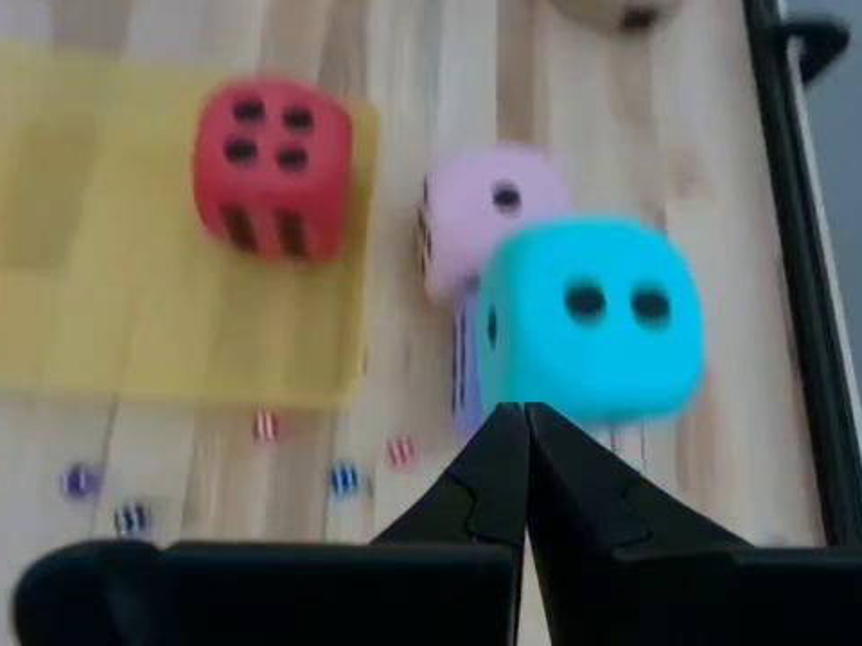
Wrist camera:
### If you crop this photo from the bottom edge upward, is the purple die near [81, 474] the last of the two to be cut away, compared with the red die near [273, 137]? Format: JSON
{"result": "no"}

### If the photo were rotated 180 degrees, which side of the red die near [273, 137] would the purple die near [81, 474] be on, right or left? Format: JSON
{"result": "right"}

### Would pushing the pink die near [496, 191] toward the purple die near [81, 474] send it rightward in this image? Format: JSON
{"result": "no"}

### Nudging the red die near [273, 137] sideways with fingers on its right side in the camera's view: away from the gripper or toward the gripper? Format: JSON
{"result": "away from the gripper"}

